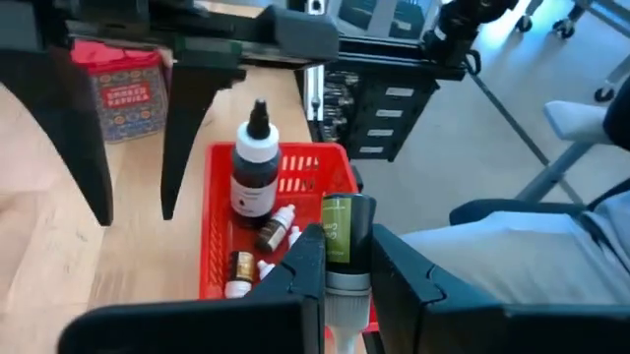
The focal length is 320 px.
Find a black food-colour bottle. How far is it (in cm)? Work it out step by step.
Pixel: (257, 151)
Endpoints: (233, 162), (278, 165)
Size in the image = √((278 − 233)² + (165 − 162)²) = 45 px
True size ≈ 3.0 cm
Distance = focal length × true size ÷ size in the image = 320 × 3.0 ÷ 45 = 21.3 cm
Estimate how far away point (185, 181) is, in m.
0.289
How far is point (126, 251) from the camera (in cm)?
23.7
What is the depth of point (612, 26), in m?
2.671
